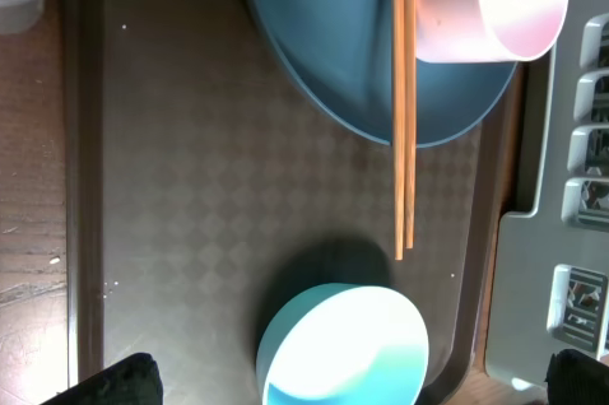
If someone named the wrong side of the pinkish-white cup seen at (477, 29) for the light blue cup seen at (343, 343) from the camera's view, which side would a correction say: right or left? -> left
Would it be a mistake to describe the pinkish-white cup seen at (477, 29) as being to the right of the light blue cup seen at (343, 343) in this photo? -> no
